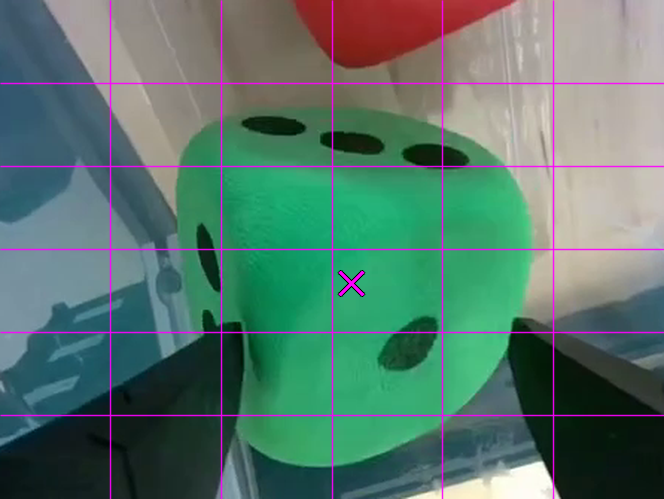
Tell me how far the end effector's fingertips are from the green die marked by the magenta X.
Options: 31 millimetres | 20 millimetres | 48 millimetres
20 millimetres
